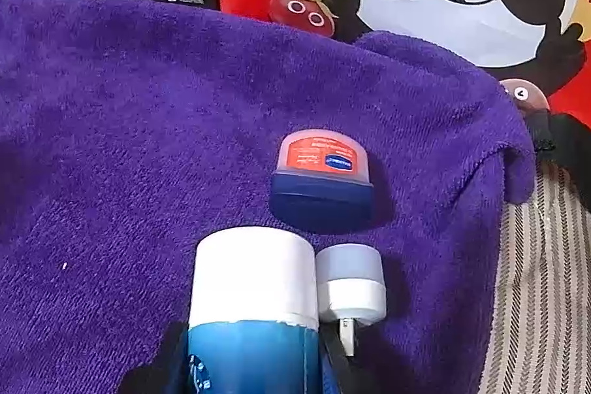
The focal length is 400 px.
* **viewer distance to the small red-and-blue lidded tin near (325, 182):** 13 centimeters.
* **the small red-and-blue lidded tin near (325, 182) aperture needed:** 3 centimeters.
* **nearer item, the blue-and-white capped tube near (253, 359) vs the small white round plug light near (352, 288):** The blue-and-white capped tube.
